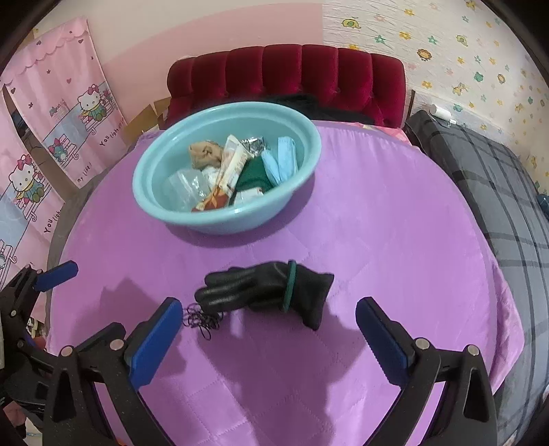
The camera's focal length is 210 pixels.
Quick one: point (x=285, y=361) or point (x=246, y=309), which is farther out from the camera?
point (x=246, y=309)

Quick one: point (x=119, y=102) or point (x=419, y=363), which is farther out from the camera?
point (x=119, y=102)

Quick one: point (x=352, y=281) or point (x=274, y=140), which is farther out from the camera?
point (x=274, y=140)

Say the depth of point (x=261, y=73). Use centimetres.
77.5cm

how far between point (x=285, y=361) and point (x=119, y=102)
Use centimetres.
174.7cm

Could you work out the distance between point (x=419, y=363) and point (x=261, y=73)? Use centimetres.
110.0cm

